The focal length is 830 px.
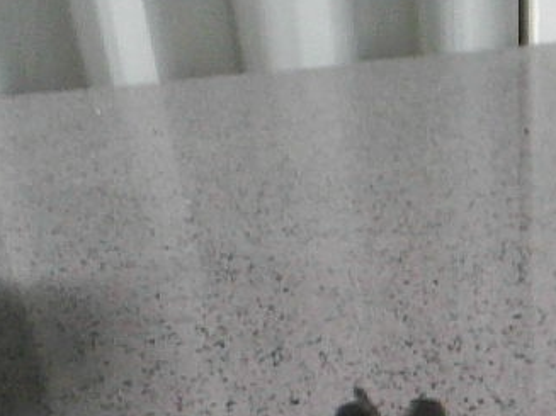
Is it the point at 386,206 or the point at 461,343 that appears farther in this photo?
the point at 386,206

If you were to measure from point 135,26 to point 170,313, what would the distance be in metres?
0.381

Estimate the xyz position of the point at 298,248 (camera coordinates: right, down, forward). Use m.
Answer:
(0.009, 0.018, 0.365)

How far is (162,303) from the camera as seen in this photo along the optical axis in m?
0.336

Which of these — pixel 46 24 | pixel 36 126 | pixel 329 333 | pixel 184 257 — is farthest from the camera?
pixel 46 24

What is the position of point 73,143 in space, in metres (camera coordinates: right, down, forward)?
(-0.126, -0.040, 0.542)

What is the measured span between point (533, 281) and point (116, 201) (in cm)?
22.5

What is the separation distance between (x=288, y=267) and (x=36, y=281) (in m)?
0.107

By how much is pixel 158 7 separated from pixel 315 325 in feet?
1.353

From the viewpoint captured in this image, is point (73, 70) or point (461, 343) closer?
point (461, 343)

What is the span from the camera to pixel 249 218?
15.79 inches

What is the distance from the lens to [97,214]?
0.429 metres

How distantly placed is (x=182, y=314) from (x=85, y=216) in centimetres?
12.4

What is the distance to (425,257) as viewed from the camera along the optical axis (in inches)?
13.43

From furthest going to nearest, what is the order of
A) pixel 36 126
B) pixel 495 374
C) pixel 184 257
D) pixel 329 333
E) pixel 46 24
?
pixel 46 24
pixel 36 126
pixel 184 257
pixel 329 333
pixel 495 374

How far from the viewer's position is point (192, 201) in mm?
430

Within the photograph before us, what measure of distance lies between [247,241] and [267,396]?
0.388 ft

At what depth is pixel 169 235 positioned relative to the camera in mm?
396

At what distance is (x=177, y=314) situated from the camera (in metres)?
0.326

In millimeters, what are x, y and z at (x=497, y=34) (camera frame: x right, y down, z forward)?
(173, -138, 650)

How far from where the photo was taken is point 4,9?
0.664m

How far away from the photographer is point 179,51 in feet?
2.203
